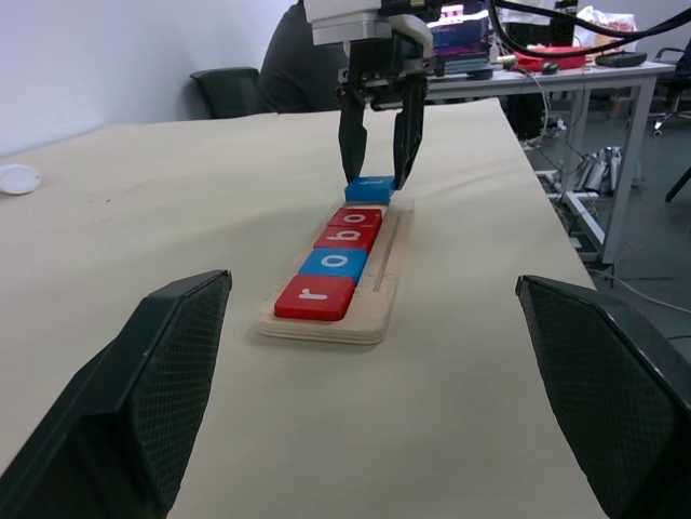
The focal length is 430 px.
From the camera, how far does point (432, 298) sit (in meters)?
0.222

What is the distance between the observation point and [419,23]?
26.3cm

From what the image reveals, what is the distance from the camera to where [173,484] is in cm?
6.9

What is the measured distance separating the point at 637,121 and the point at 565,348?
1.215 meters

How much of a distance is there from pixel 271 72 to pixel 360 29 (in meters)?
0.796

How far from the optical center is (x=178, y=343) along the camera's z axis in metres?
0.071

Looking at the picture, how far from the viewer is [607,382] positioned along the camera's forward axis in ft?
0.225

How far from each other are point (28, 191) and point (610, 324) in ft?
2.002

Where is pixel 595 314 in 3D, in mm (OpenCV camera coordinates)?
(43, 9, 72)

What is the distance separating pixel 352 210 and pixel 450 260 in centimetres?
8.5

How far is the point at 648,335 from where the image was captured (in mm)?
67

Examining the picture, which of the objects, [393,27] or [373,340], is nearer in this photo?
[373,340]

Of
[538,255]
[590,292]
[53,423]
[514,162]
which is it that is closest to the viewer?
[53,423]

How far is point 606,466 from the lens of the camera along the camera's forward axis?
69 millimetres

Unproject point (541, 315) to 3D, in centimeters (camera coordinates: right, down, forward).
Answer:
(4.3, 1.2, 9.2)

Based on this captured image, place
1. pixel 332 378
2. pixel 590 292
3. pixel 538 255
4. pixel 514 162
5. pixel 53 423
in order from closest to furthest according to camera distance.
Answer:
pixel 53 423
pixel 590 292
pixel 332 378
pixel 538 255
pixel 514 162

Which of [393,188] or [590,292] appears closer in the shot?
[590,292]

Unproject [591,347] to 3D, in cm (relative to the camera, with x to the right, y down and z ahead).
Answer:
(4.3, 1.5, 7.3)

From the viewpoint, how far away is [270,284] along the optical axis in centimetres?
25.3

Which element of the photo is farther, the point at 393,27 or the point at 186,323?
the point at 393,27

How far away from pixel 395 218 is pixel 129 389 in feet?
0.871

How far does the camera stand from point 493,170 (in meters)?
0.408

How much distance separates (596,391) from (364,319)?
13.3 cm
